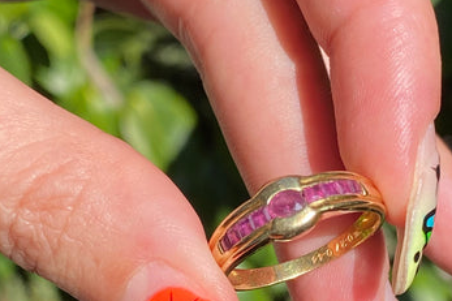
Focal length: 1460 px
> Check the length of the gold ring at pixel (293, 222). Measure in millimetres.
21 millimetres
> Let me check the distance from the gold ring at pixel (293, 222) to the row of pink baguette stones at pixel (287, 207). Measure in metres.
0.002 metres
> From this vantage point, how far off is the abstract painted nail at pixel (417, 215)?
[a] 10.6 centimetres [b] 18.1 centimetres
[b]
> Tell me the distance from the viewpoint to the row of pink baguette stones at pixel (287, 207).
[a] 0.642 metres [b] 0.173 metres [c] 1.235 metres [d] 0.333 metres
[b]
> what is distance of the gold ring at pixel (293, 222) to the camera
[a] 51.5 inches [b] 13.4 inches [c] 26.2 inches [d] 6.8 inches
[d]
